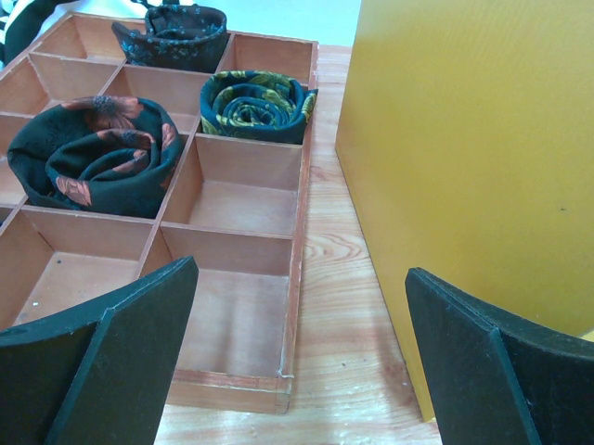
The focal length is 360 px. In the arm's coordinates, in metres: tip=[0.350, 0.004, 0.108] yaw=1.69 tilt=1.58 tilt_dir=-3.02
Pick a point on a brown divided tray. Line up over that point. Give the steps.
Brown divided tray: at (232, 212)
Spot straight below the gripper: (295, 320)
Gap right in the image ~ -0.051 m
Gap up in the image ~ 0.109 m
Image right, in the arm's axes = (cos(yaw), sin(yaw)) = (cos(1.69), sin(1.69)) = (-0.119, 0.993)
Image up, in the arm's axes = (-sin(yaw), cos(yaw)) = (-0.993, -0.119)
Move = gap right * image right + gap up * image up = -0.051 * (-0.119, 0.993) + 0.109 * (-0.993, -0.119) = (-0.102, -0.064) m
Goal = tip + move = (0.350, 0.004) + (-0.102, -0.064) = (0.248, -0.060) m
Distance to move = sqrt((-0.102)**2 + (-0.064)**2) = 0.120 m
Lined up before the move (within 0.02 m)? 0.120 >= 0.02, so no
